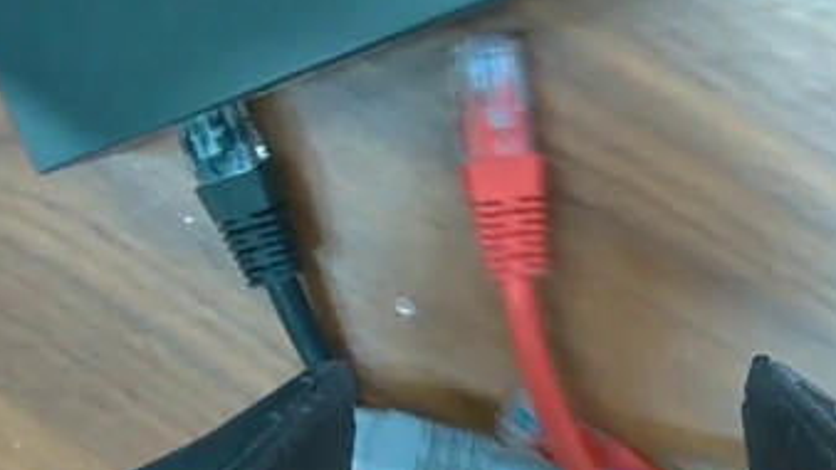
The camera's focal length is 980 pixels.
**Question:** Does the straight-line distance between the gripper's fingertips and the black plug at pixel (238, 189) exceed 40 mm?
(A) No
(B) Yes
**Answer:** B

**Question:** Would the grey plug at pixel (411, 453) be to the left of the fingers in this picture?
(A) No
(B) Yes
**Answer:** B

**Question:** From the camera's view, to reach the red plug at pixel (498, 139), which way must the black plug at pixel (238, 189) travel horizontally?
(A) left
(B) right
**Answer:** B

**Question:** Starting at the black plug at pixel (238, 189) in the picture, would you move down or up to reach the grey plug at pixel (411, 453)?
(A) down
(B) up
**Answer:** A

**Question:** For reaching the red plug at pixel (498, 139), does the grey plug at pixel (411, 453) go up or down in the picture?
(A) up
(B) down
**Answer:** A

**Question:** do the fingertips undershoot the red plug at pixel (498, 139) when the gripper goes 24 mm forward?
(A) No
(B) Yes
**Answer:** B

